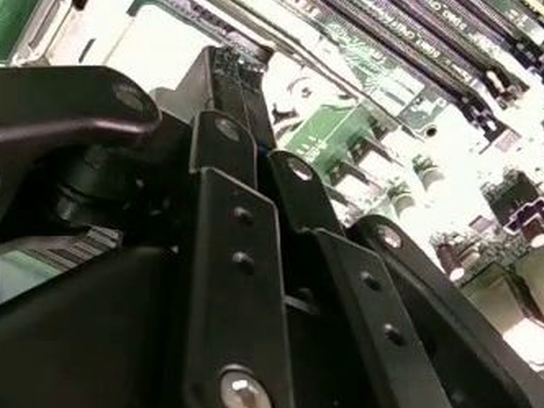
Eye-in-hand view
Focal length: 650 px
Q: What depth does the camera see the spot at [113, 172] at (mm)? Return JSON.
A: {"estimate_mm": 111}
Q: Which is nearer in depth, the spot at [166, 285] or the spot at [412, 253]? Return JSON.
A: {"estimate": "spot at [166, 285]"}
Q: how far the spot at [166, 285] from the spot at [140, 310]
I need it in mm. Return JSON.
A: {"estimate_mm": 7}
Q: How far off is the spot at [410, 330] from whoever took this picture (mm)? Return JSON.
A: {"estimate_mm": 101}
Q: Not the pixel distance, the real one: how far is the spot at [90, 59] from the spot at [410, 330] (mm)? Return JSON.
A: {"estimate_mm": 124}
